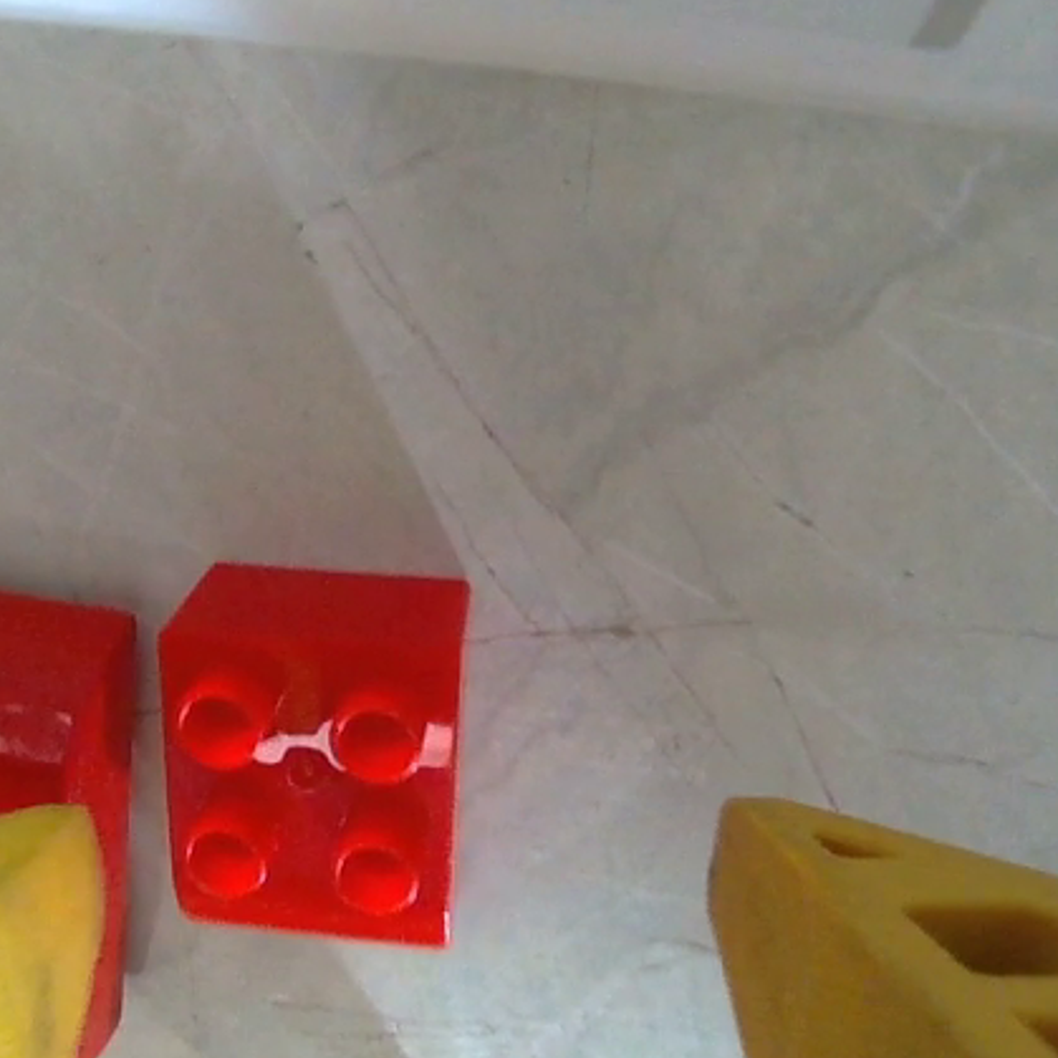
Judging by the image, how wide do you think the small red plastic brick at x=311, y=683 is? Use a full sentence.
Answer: The small red plastic brick at x=311, y=683 is approximately 0.030m in width.
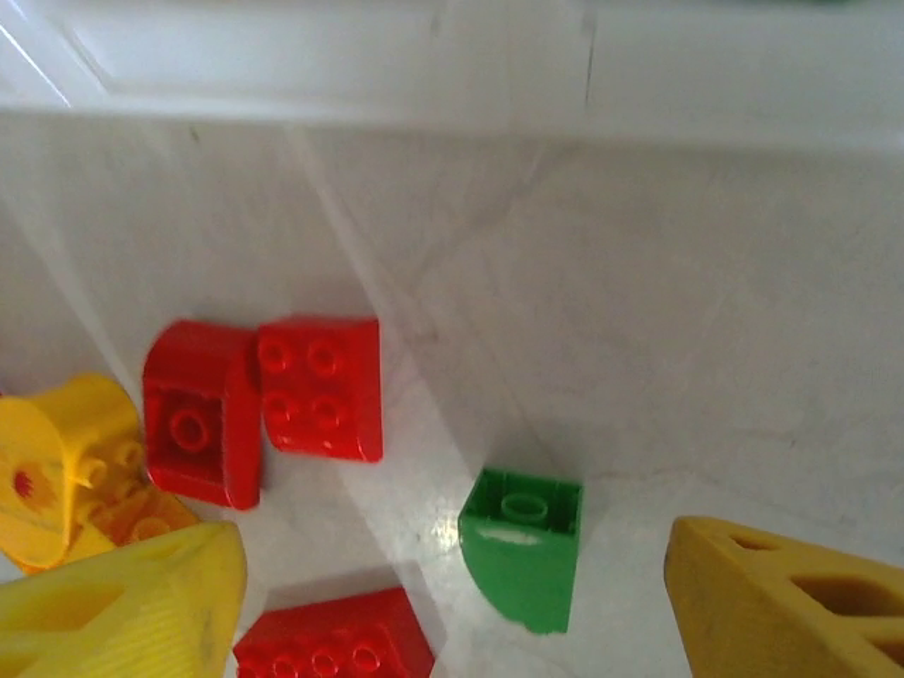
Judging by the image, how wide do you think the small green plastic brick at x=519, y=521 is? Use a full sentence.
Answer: The small green plastic brick at x=519, y=521 is approximately 0.030m in width.
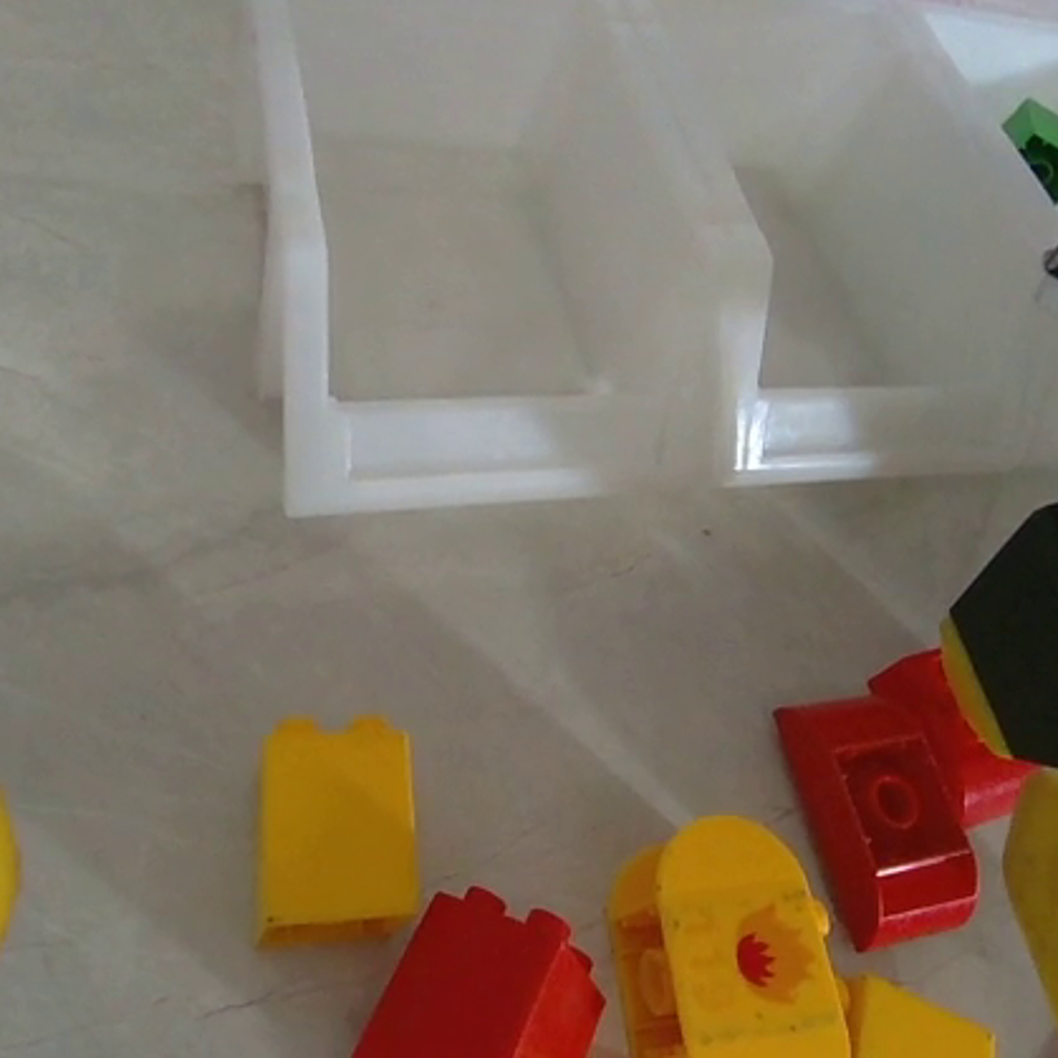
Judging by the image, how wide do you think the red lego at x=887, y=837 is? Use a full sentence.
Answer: The red lego at x=887, y=837 is approximately 0.036m in width.
